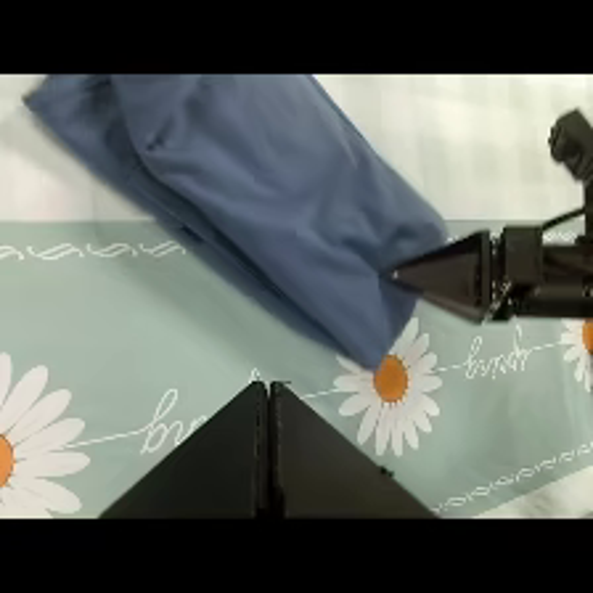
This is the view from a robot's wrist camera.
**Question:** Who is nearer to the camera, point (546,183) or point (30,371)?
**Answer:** point (30,371)

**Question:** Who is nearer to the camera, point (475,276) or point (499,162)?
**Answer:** point (475,276)

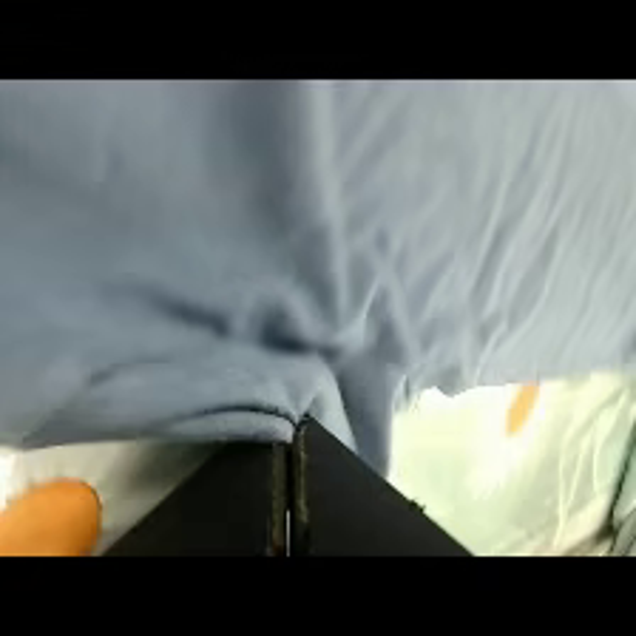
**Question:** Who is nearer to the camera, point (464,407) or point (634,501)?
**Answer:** point (464,407)

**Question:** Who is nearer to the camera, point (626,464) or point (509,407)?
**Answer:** point (509,407)

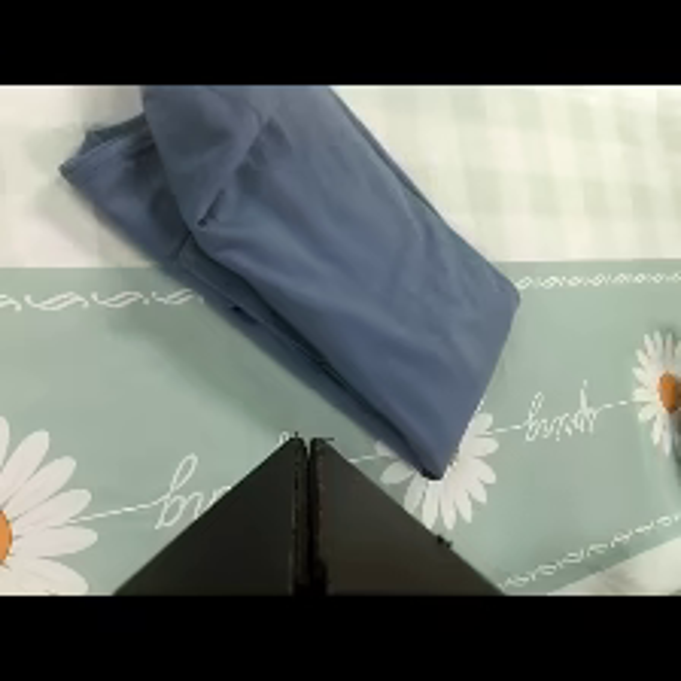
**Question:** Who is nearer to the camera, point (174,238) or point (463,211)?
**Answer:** point (174,238)

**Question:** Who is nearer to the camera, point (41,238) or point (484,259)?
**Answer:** point (41,238)

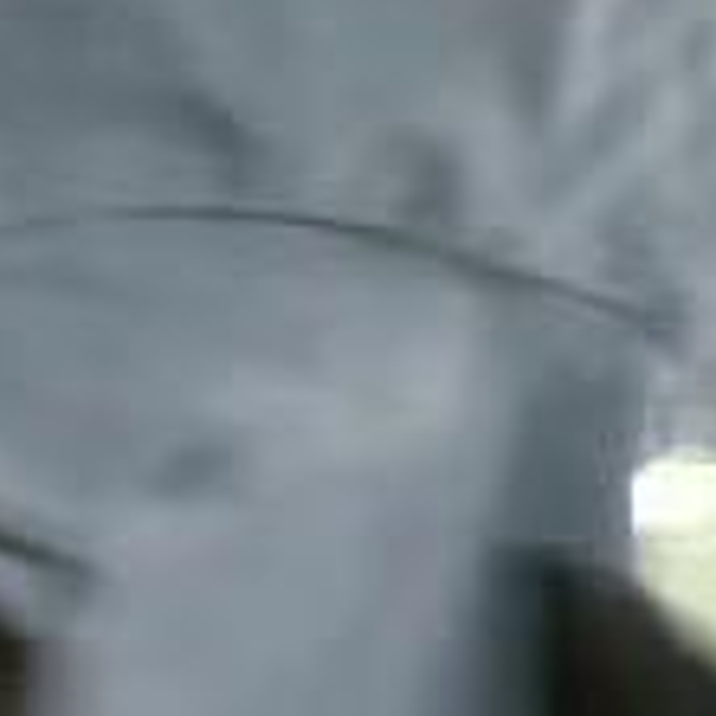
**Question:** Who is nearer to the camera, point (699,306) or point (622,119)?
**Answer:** point (622,119)

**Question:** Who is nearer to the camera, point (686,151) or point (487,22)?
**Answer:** point (487,22)

